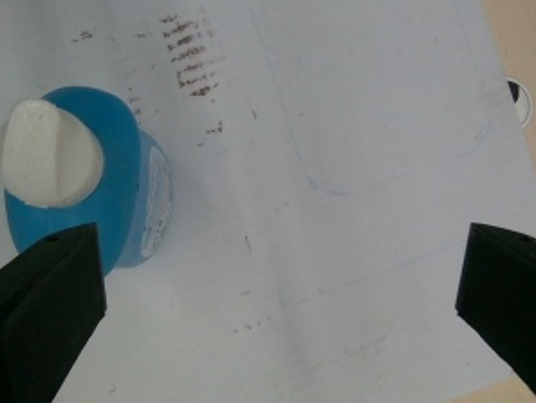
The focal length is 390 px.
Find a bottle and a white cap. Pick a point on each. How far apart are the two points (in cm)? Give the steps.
Bottle: at (83, 165), depth ≈ 12.8 cm
White cap: at (53, 158), depth ≈ 12.1 cm
Offset across the image ≈ 0.7 cm
Depth offset = 12.8 − 12.1 = 0.7 cm
Total distance = √(offset across the image² + depth offset²) = √(0.7² + 0.7²) = 1.0 cm
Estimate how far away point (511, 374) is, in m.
0.338
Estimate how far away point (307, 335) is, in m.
0.324
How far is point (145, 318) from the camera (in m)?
0.313
